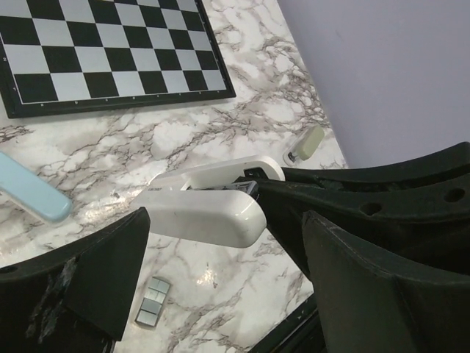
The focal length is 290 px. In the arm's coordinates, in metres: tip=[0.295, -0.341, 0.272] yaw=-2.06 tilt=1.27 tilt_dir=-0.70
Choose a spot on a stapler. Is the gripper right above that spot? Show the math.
Stapler: at (29, 195)
Going straight down, the gripper lands at: (224, 216)
Offset right in the picture ≈ -0.095 m
Offset up in the picture ≈ 0.045 m
Picture right, in the arm's axes = (cos(yaw), sin(yaw)) = (cos(-2.06), sin(-2.06)) = (-0.470, -0.883)
Picture up, in the arm's axes = (-sin(yaw), cos(yaw)) = (0.883, -0.470)
Move = offset right × picture right + offset up × picture up = -0.095 × (-0.470, -0.883) + 0.045 × (0.883, -0.470) = (0.084, 0.063) m
Target = tip + move = (0.295, -0.341) + (0.084, 0.063) = (0.379, -0.278) m
Length of the move = √(0.084² + 0.063²) = 0.105 m
Lined up (within 0.02 m)? 0.105 ≥ 0.02, so no
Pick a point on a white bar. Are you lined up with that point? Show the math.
White bar: at (202, 217)
Going straight down, the gripper lands at: (224, 216)
Offset right in the picture ≈ -0.007 m
Offset up in the picture ≈ 0.001 m
Picture right, in the arm's axes = (cos(yaw), sin(yaw)) = (cos(-2.06), sin(-2.06)) = (-0.470, -0.883)
Picture up, in the arm's axes = (-sin(yaw), cos(yaw)) = (0.883, -0.470)
Move = offset right × picture right + offset up × picture up = -0.007 × (-0.470, -0.883) + 0.001 × (0.883, -0.470) = (0.004, 0.006) m
Target = tip + move = (0.295, -0.341) + (0.004, 0.006) = (0.299, -0.335) m
Length of the move = √(0.004² + 0.006²) = 0.007 m
Lined up (within 0.02 m)? 0.007 < 0.02, so yes
